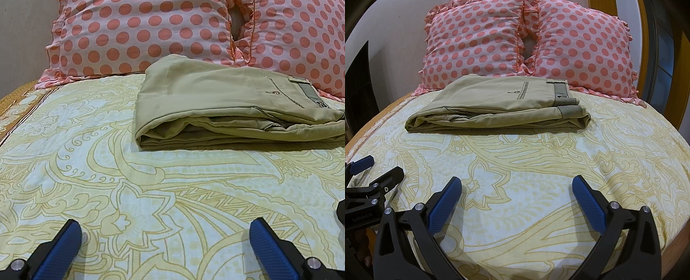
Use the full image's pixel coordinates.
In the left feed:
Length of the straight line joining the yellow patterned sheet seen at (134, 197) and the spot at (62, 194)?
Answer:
Roughly 5.7 cm.
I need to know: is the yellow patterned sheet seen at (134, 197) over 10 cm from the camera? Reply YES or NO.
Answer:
YES
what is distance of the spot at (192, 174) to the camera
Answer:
Roughly 15.5 cm from the viewpoint.
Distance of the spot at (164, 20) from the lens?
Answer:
The depth is 38.7 cm.
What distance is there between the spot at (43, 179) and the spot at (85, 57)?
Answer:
Straight line: 35.2 cm.
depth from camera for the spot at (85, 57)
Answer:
Its depth is about 40.4 cm.
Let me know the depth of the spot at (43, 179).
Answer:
14.5 cm or so.
